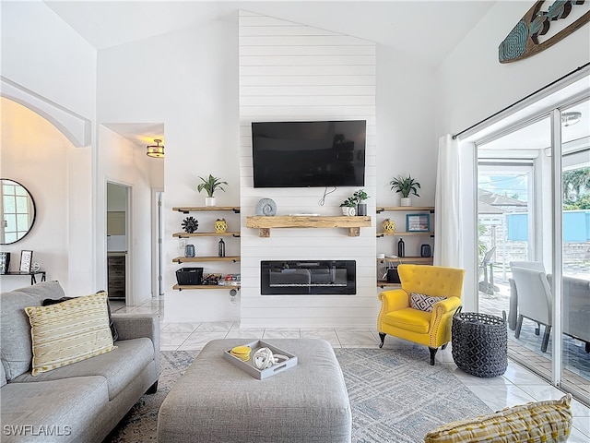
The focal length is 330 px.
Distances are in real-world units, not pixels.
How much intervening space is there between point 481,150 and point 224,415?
390cm

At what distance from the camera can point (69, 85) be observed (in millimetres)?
4066

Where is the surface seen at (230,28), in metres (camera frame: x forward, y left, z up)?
(4.66, 0.89, 2.69)

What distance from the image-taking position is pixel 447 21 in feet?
12.2

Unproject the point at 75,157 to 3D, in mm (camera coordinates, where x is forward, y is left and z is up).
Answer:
(4535, 2985, 870)

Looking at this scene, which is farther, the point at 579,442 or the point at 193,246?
the point at 193,246

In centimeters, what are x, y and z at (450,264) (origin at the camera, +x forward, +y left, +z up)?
(396, -184, -51)

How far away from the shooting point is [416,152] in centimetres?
469

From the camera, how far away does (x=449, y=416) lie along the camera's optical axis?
91.2 inches

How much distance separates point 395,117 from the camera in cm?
468

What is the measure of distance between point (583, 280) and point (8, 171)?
652cm

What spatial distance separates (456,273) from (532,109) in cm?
168

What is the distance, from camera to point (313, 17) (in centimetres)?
420

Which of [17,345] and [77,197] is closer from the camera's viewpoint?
[17,345]

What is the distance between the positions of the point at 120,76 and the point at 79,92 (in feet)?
2.04

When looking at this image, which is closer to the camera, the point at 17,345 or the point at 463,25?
the point at 17,345

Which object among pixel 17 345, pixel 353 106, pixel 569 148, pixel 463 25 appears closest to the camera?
pixel 17 345

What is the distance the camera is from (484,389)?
106 inches

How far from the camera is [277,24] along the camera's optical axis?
4.42 m

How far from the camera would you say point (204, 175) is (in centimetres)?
470

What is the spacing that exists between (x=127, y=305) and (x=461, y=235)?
518cm

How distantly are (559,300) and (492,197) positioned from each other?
1381 millimetres

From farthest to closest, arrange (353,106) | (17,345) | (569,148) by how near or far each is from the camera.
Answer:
(353,106), (569,148), (17,345)
